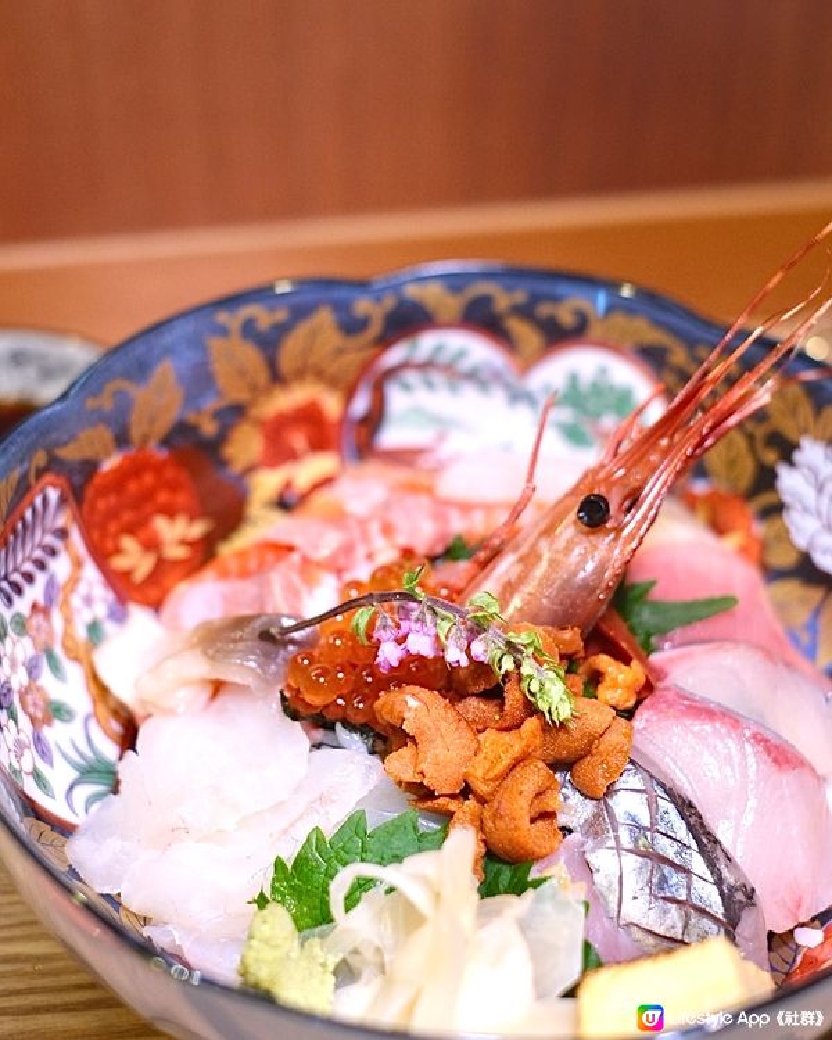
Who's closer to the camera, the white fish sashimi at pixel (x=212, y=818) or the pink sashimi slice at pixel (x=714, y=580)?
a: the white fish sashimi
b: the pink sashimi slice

a

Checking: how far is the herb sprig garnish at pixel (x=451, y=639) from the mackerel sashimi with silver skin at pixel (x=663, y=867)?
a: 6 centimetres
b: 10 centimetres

a

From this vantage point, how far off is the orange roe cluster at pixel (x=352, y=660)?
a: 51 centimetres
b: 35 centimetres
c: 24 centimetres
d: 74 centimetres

b

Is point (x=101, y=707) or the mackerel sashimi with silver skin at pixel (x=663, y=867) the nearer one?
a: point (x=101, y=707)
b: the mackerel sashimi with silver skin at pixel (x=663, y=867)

b

